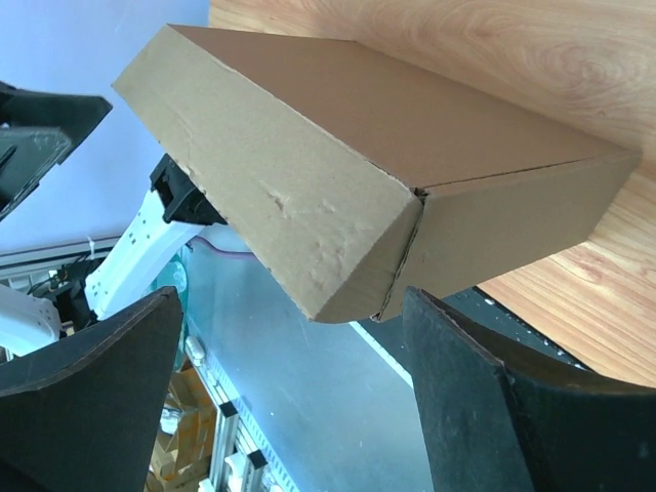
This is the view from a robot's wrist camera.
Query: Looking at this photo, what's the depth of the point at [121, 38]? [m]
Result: 0.629 meters.
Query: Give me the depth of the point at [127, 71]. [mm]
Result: 304 millimeters.
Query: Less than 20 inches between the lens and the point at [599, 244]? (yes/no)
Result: Yes.
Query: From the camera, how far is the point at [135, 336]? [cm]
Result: 10.2 centimeters.
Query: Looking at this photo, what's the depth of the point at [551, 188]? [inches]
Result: 8.3 inches.
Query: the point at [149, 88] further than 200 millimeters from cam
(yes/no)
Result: Yes.
